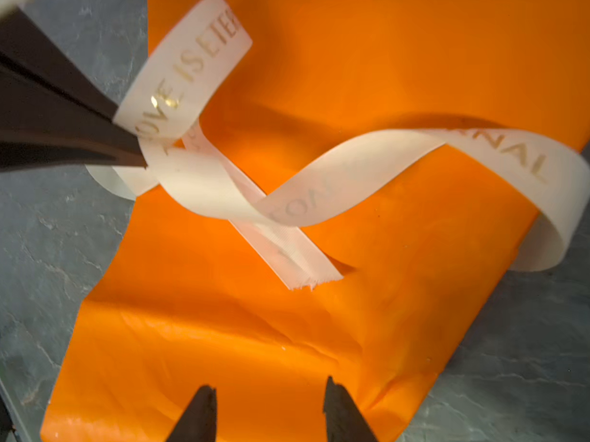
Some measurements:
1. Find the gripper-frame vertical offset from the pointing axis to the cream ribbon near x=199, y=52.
up 8.5 cm
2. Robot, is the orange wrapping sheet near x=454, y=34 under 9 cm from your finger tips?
no
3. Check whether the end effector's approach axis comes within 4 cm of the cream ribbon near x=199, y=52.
no
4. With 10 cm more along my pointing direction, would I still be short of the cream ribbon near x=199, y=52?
no
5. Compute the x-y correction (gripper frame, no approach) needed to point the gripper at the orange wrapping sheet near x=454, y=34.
right 7.5 cm; up 9.1 cm
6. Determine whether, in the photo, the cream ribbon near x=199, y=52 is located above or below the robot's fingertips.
above
